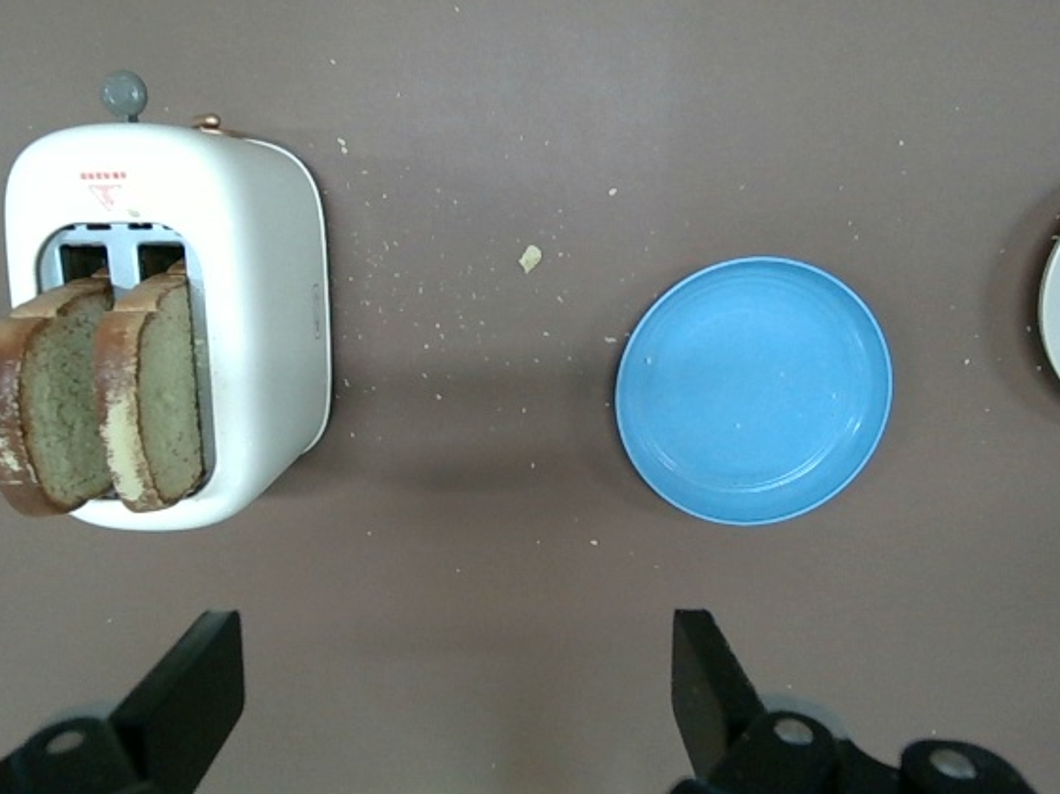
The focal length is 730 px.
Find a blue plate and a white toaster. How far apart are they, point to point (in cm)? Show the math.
Blue plate: pixel (757, 389), depth: about 54.0 cm
White toaster: pixel (257, 325), depth: about 39.4 cm
Gap across the image: about 32.3 cm
Depth gap = 54.0 - 39.4 = 14.6 cm
Straight-line distance = sqrt(gap across the image^2 + depth gap^2) = sqrt(32.3^2 + 14.6^2) = 35.4 cm
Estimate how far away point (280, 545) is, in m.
0.58
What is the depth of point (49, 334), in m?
0.34
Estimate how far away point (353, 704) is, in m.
0.60
